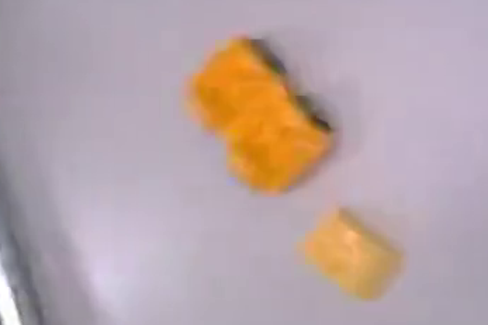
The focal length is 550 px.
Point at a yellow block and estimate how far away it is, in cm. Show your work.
Position in the image: (346, 252)
Edge pixels: (317, 228), (389, 284)
Size in the image = √((389 - 317)² + (284 - 228)²) = 91 px
True size ≈ 5.3 cm
Distance from the camera = focal length × true size / size in the image = 550 × 5.3 / 91 = 32.0 cm
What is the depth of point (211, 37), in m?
0.385
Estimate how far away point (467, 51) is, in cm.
30.8
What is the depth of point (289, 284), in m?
0.348
